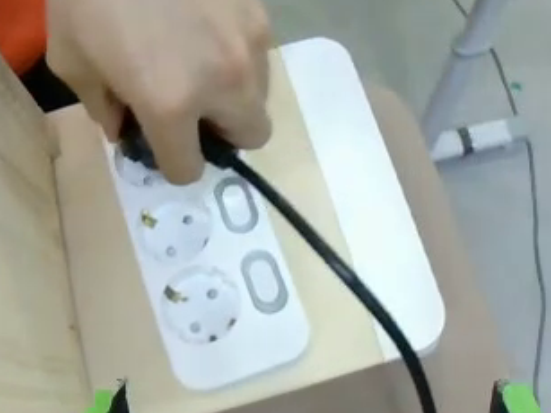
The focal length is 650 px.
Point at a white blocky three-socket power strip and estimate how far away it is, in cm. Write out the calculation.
Pixel: (214, 270)
Opposite edges: (142, 273), (271, 230)
Size in pixels = √((271 − 142)² + (273 − 230)²) = 136 px
Actual size ≈ 6.7 cm
Depth = focal length × actual size ÷ size in pixels = 650 × 6.7 ÷ 136 = 32.0 cm
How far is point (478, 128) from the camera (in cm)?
140.2
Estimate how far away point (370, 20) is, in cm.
155.2
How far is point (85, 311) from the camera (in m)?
0.343
